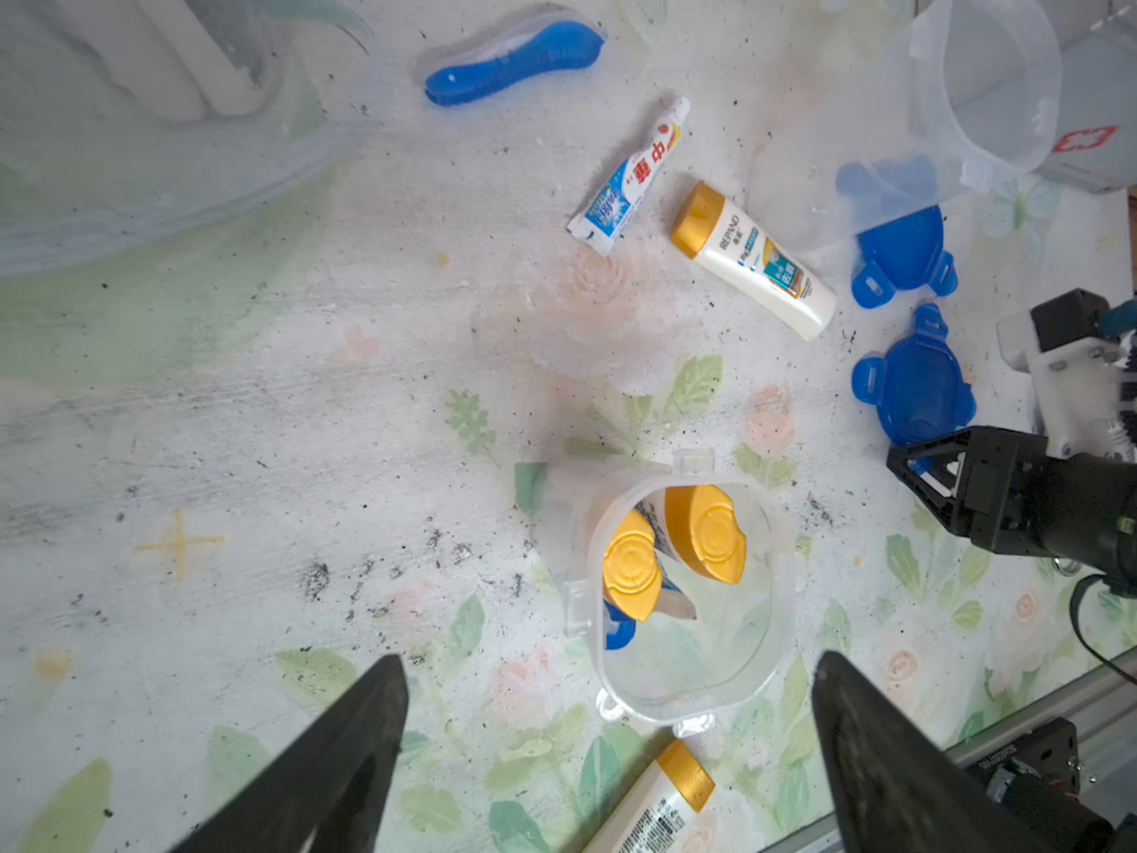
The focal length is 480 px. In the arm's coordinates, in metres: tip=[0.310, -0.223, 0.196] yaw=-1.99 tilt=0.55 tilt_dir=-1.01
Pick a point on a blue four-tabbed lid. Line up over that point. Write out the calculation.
Blue four-tabbed lid: pixel (912, 384)
Spot straight below the gripper: (509, 501)
Gap right in the picture ~ 0.312 m
Gap up in the picture ~ 0.066 m
Picture right, in the arm's axes = (cos(yaw), sin(yaw)) = (cos(-1.99), sin(-1.99)) = (-0.407, -0.913)
Picture up, in the arm's axes = (-sin(yaw), cos(yaw)) = (0.913, -0.407)
Move = gap right * picture right + gap up * picture up = 0.312 * (-0.407, -0.913) + 0.066 * (0.913, -0.407) = (-0.067, -0.312) m
Target = tip + move = (0.310, -0.223) + (-0.067, -0.312) = (0.243, -0.535) m
Distance to move = sqrt((-0.067)**2 + (-0.312)**2) = 0.319 m
Already lined up (within 0.02 m)? 0.319 >= 0.02, so no
